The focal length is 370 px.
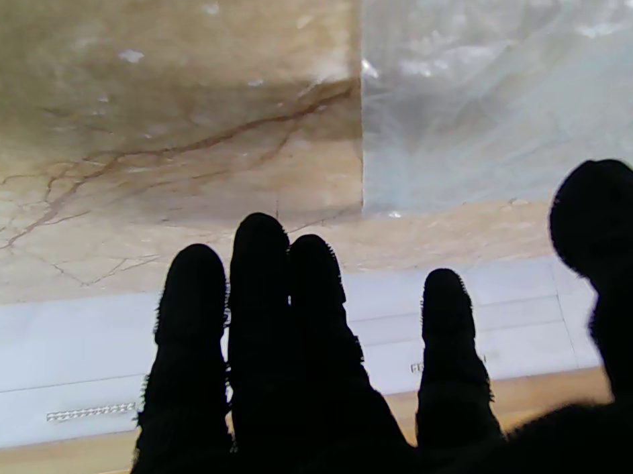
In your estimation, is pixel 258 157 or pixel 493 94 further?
pixel 258 157

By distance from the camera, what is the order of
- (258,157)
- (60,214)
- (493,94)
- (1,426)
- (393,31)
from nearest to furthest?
(393,31), (493,94), (258,157), (60,214), (1,426)

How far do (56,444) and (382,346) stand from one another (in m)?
0.32

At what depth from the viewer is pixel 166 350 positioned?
109mm

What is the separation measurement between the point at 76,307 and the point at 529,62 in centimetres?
43.9

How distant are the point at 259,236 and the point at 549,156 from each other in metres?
0.13

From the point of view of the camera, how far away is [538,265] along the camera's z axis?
1.268ft

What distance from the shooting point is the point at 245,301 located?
11.1 centimetres

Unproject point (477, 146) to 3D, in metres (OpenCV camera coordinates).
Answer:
(0.067, -0.037, 0.146)

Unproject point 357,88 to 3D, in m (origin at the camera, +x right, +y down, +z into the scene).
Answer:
(0.013, -0.046, 0.111)

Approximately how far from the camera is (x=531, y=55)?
99 mm

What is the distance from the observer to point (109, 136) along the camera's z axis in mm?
129

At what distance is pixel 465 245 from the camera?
0.30 meters

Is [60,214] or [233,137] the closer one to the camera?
[233,137]

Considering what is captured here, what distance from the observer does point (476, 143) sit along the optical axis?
0.14 m

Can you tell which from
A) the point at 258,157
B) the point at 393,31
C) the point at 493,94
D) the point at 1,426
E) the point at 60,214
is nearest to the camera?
the point at 393,31

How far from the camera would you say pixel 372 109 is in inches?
4.78

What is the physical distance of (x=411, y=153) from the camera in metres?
0.15

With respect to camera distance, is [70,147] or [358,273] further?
[358,273]

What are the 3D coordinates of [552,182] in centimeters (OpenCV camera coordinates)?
(12.4, -2.9, 18.1)

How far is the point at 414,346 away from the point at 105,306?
32.2 cm

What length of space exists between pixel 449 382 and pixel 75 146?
0.487 ft

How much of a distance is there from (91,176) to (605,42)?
18.4 centimetres
